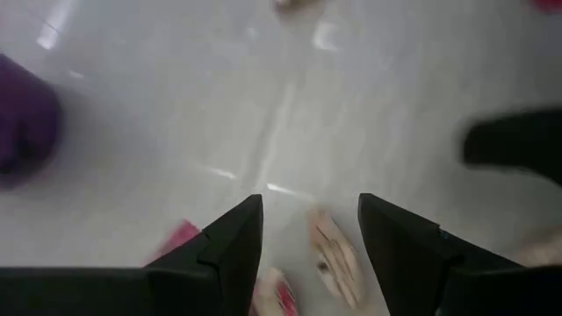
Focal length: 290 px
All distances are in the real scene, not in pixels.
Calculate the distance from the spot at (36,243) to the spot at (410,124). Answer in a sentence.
I'd say 320mm.
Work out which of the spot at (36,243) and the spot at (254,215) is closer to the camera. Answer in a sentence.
I'd say the spot at (254,215).
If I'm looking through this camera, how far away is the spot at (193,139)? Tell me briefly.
239mm, roughly.
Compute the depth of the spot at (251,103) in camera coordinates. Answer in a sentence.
That's 240mm.
